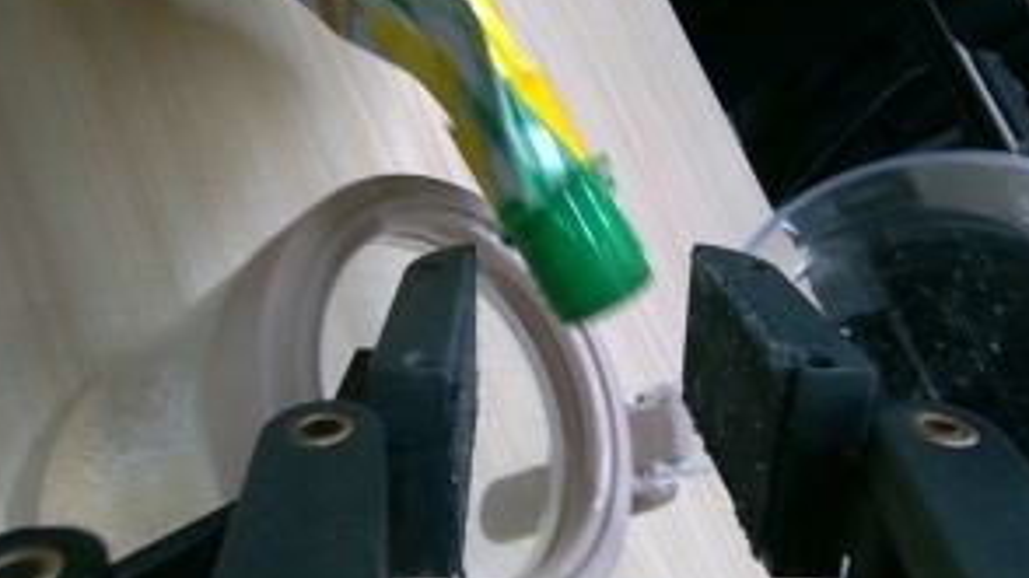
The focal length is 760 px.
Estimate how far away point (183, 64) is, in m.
0.23
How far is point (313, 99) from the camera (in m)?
0.26
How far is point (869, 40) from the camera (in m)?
1.77
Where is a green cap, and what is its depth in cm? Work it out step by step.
Location: (572, 236)
Opposite edges: (551, 193), (612, 303)
Size in pixels = √((612 - 551)² + (303 - 193)²) = 126 px
Physical size ≈ 1.8 cm
Depth = focal length · physical size / size in pixels = 760 · 1.8 / 126 = 10.9 cm
